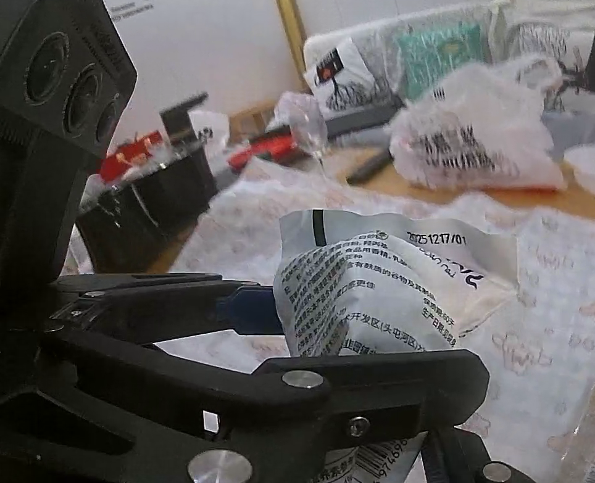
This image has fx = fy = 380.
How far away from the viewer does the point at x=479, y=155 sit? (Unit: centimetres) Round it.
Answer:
About 42cm from the camera.
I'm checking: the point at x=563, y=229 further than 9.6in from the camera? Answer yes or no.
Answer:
Yes
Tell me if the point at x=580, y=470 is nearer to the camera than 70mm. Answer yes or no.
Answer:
No
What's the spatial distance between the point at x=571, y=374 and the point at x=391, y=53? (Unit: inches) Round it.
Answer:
Roughly 71in in a straight line.
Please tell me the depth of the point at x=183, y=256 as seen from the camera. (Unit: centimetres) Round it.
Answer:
The point at x=183, y=256 sits about 53cm away.
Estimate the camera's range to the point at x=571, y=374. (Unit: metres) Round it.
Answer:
Around 0.20m.
